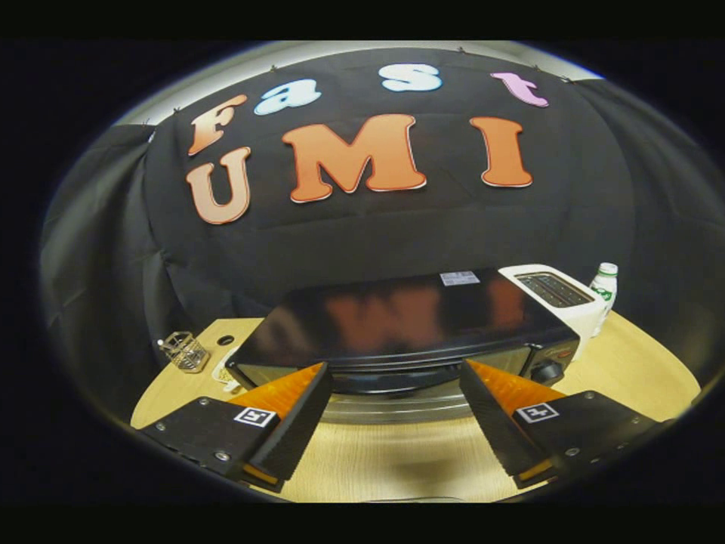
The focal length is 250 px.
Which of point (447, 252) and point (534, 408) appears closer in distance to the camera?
point (534, 408)

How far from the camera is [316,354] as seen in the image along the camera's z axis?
0.24 meters

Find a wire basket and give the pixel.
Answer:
(185,351)

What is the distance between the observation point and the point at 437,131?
1.993ft

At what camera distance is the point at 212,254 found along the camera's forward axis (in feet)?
2.96

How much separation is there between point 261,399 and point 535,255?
2.979 feet

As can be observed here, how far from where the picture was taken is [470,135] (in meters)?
0.59

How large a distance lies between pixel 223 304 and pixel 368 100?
3.575ft

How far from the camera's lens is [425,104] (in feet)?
1.88

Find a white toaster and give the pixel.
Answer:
(559, 295)

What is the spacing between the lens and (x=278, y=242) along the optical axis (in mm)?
838

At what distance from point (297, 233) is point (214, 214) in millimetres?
391

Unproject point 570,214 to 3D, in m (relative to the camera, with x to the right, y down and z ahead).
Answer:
(0.728, -0.250, 0.627)

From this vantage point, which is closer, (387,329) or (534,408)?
(534,408)

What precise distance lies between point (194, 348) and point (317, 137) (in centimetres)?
81.1

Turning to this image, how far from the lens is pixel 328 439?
0.954ft

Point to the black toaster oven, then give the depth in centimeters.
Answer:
(400, 325), 27.2 centimeters

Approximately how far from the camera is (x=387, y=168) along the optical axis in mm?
683

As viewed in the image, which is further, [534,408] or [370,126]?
[370,126]

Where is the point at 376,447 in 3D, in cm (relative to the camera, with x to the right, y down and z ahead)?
(0.9, 28.4, 26.4)

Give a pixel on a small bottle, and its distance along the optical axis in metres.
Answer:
(603, 287), 0.305 metres
